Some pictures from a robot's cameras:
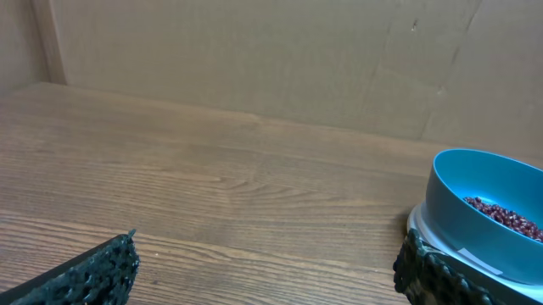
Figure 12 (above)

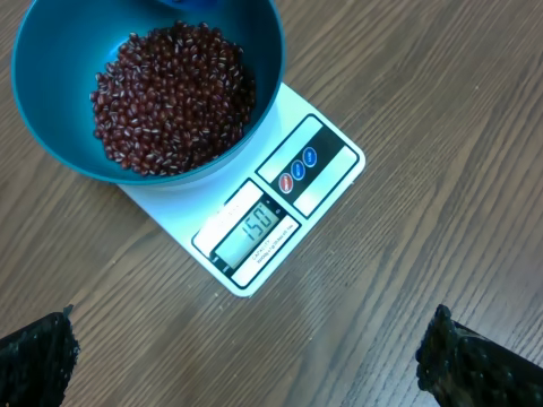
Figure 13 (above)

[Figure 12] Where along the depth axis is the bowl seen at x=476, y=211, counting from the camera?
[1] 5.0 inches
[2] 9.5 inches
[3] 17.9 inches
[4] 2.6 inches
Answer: 2
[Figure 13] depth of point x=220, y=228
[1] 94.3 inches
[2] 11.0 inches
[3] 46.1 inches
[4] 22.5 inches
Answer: 2
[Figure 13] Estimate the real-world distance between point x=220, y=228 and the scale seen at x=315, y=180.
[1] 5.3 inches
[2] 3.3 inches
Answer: 2
